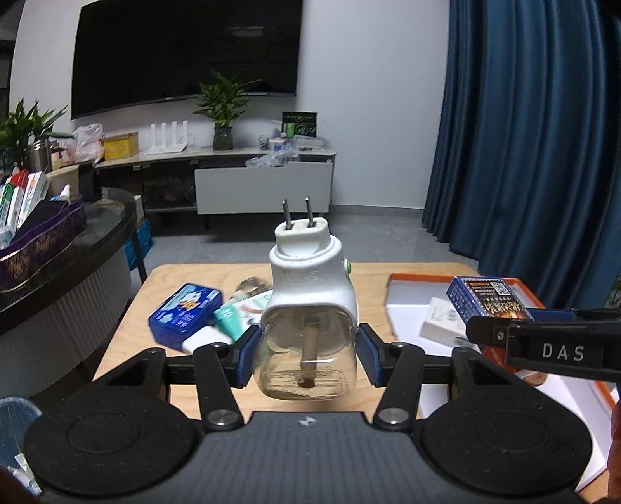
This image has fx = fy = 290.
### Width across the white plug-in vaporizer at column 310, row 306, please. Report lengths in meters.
0.046 m

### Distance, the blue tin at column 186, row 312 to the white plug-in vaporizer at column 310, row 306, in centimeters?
21.0 cm

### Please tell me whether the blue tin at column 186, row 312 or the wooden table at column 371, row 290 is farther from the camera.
The wooden table

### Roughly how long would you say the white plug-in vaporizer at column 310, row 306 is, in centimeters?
9.4 cm

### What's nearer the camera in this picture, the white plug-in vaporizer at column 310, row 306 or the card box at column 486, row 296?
The white plug-in vaporizer

